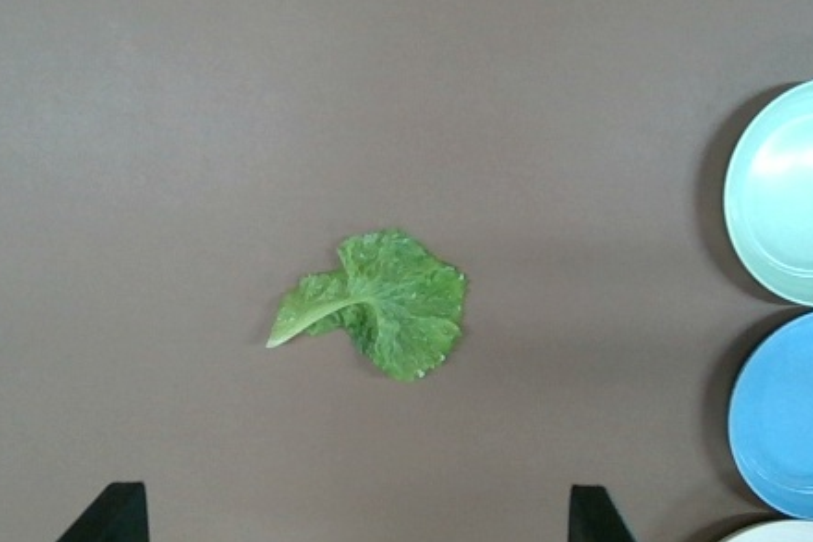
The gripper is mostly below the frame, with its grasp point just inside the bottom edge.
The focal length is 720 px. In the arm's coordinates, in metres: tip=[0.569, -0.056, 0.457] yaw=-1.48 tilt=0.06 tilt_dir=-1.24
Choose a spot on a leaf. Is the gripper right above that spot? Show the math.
Leaf: at (394, 295)
Spot straight below the gripper: (363, 291)
Error right in the picture ≈ 0.027 m
Error up in the picture ≈ -0.004 m
Picture right, in the arm's axes = (cos(yaw), sin(yaw)) = (cos(-1.48), sin(-1.48)) = (0.091, -0.996)
Picture up, in the arm's axes = (-sin(yaw), cos(yaw)) = (0.996, 0.091)
Move = error right · picture right + error up · picture up = 0.027 · (0.091, -0.996) + (-0.004) · (0.996, 0.091) = (-0.002, -0.027) m
Goal = tip + move = (0.569, -0.056) + (-0.002, -0.027) = (0.567, -0.083) m
Length of the move = √((-0.002)² + (-0.027)²) = 0.027 m
Lined up (within 0.02 m)? 0.027 ≥ 0.02, so no
